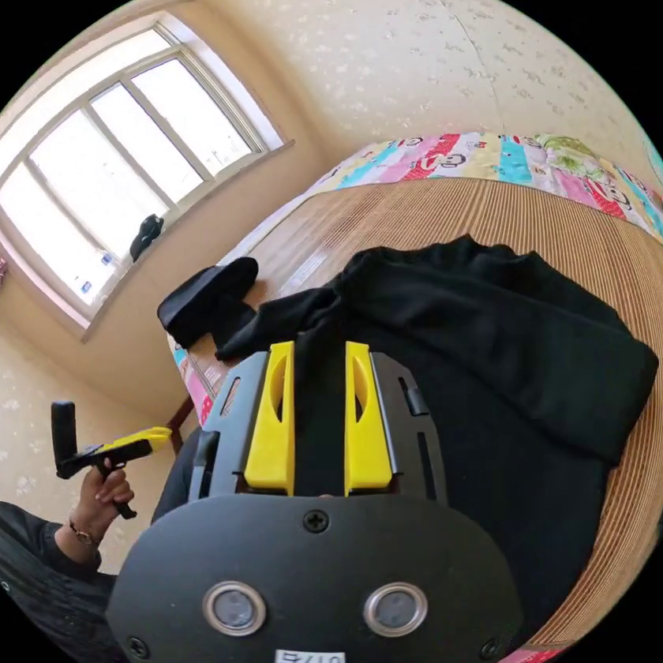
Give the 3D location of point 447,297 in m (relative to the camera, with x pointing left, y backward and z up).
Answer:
(-0.143, -0.255, 0.043)

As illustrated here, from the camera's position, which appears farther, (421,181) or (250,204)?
(250,204)

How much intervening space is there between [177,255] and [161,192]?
1.485ft

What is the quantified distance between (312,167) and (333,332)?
1590 mm

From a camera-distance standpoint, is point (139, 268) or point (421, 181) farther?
point (139, 268)

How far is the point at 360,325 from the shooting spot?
308 mm

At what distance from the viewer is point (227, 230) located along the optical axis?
45.97 inches

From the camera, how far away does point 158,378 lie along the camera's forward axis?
1.115m

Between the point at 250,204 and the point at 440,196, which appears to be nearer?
the point at 440,196

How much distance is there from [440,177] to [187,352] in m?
0.886

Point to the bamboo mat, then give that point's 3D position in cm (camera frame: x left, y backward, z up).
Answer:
(489,209), at (-34.4, -37.7, 26.9)

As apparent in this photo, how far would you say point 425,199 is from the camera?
48.9 centimetres

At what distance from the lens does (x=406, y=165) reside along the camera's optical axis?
70.7cm

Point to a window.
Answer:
(103, 154)

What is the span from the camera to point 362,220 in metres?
0.541

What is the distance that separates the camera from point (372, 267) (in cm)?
32.7

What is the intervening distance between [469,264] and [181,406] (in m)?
1.699

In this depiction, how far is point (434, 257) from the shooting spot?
1.036 feet

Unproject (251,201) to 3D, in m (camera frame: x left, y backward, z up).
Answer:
(0.479, -1.202, 0.814)
